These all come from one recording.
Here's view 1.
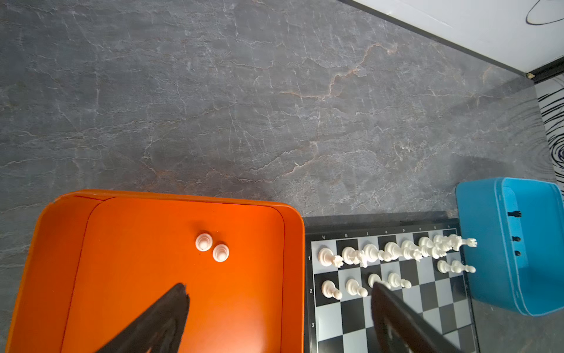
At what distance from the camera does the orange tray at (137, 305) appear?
about 17.3 cm
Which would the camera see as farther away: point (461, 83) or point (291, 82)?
point (461, 83)
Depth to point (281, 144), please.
about 24.7 cm
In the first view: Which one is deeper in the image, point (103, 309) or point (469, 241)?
point (469, 241)
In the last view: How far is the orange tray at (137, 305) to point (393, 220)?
about 31.6 cm
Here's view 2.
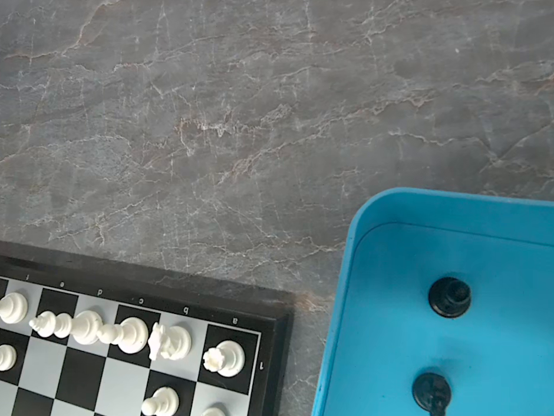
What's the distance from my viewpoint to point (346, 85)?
about 26.5 cm
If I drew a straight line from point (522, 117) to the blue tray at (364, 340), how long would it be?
about 14.2 cm
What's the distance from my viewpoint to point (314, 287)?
about 23.1 cm
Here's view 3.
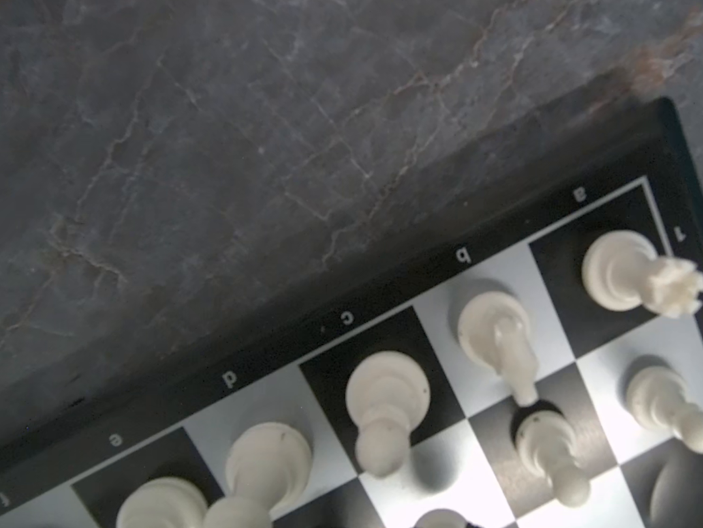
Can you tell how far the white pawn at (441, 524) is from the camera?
about 10.0 cm
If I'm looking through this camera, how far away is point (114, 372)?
about 14.0 cm
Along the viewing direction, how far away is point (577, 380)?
about 10.7 cm
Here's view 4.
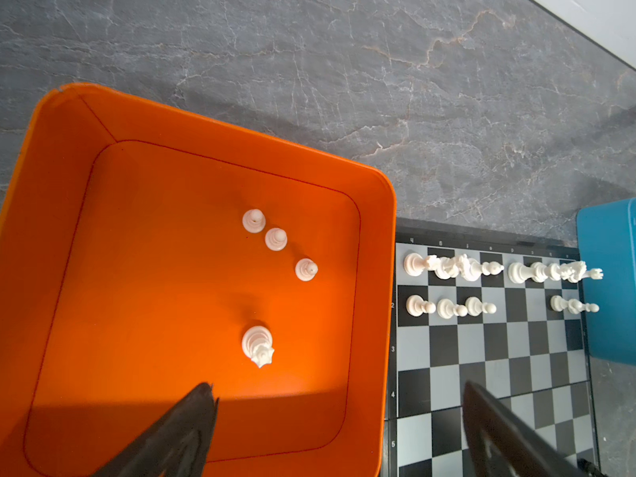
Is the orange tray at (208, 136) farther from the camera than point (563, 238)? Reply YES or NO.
NO
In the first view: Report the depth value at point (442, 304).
about 27.3 cm
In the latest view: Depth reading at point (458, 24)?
about 30.2 cm
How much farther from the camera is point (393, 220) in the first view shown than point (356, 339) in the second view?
7.4 cm
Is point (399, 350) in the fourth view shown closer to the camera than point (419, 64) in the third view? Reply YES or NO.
NO
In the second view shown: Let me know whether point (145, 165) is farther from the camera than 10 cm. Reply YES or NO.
YES
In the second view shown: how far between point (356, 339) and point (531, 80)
about 16.4 cm
